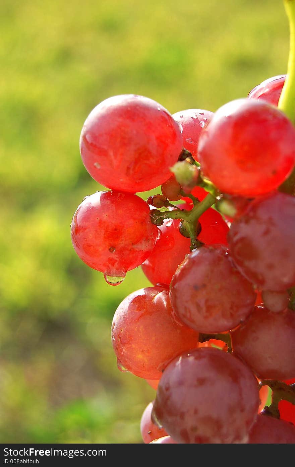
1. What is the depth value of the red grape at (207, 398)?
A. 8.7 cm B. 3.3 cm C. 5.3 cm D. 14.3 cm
D.
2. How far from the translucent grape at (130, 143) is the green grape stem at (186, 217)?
1.8 cm
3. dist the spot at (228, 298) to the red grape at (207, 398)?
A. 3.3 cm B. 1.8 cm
B.
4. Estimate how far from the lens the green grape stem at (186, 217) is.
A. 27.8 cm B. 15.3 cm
B.
